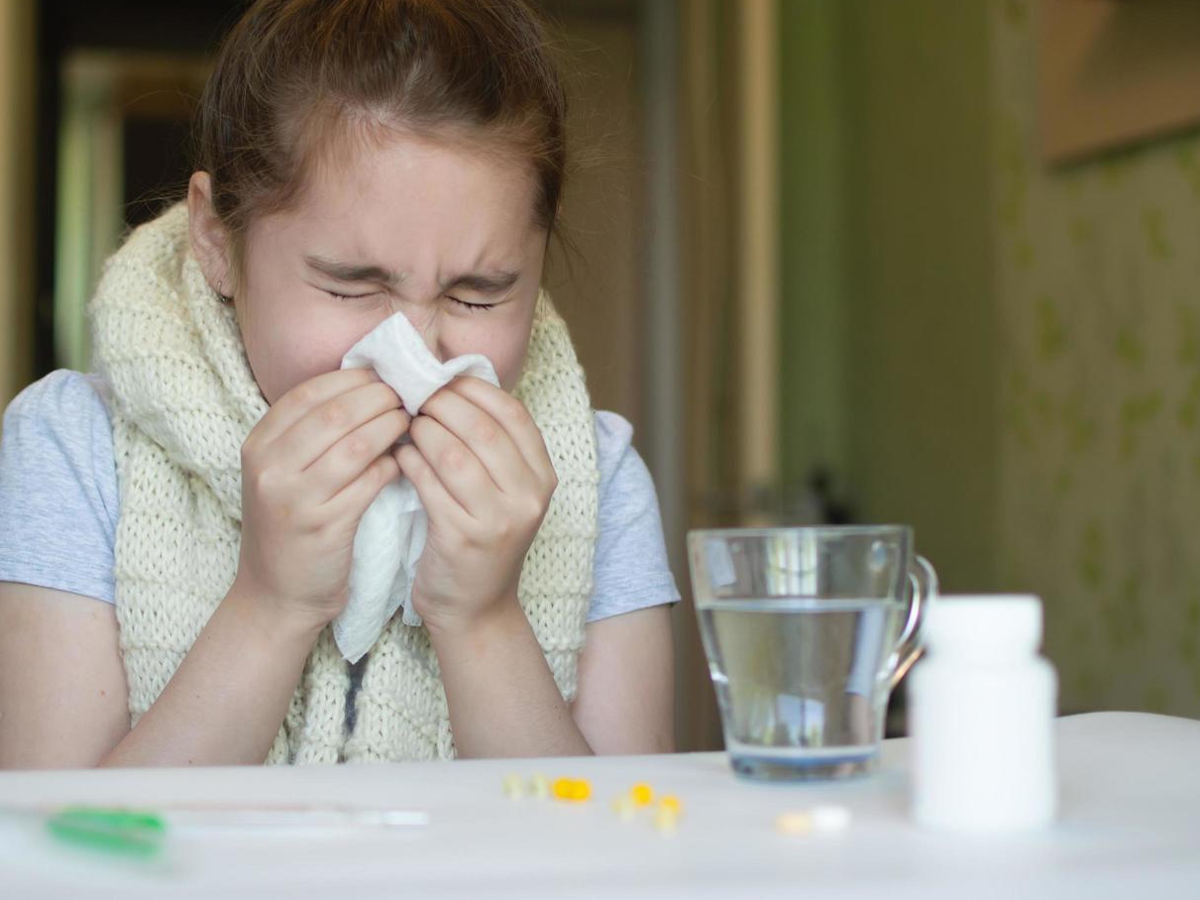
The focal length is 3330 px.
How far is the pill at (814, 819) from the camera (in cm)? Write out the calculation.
Edge pixels: (776, 821), (851, 820)
Actual size ≈ 2.5 cm
Apparent size = √((851 − 776)² + (821 − 820)²) = 75 px
Distance from the camera = focal length × actual size / apparent size = 3330 × 2.5 / 75 = 111.0 cm
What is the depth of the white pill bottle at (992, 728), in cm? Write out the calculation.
Edge pixels: (983, 595), (982, 834)
Actual size ≈ 8.0 cm
Apparent size = √((983 − 982)² + (834 − 595)²) = 239 px
Distance from the camera = focal length × actual size / apparent size = 3330 × 8.0 / 239 = 111.5 cm
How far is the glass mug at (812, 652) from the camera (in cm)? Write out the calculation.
Edge pixels: (811, 526), (811, 780)
Actual size ≈ 9.1 cm
Apparent size = 780 − 526 = 254 px
Distance from the camera = focal length × actual size / apparent size = 3330 × 9.1 / 254 = 119.3 cm
